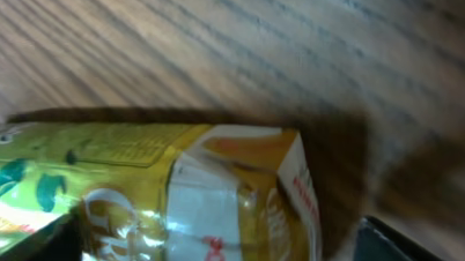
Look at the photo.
Operator: How far would the fingers have to move in a straight line to touch the packet near (187, 196)?
Robot: 0.021 m
